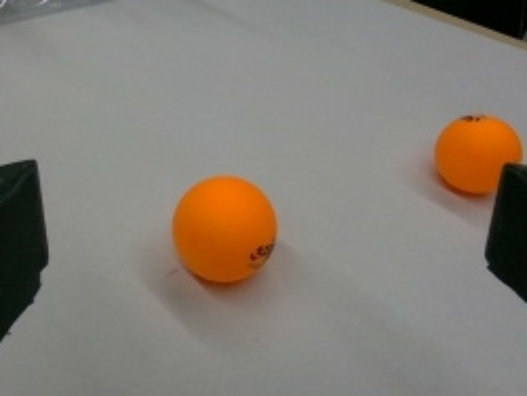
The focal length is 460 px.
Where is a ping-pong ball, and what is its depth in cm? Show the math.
Pixel: (226, 218)
Endpoints: (173, 229), (277, 229)
Apparent size = 277 - 173 = 104 px
Actual size ≈ 3.8 cm
Distance from the camera = focal length * actual size / apparent size = 460 * 3.8 / 104 = 16.8 cm
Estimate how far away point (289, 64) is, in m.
0.34
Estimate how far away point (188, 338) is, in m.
0.16
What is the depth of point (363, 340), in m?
0.17
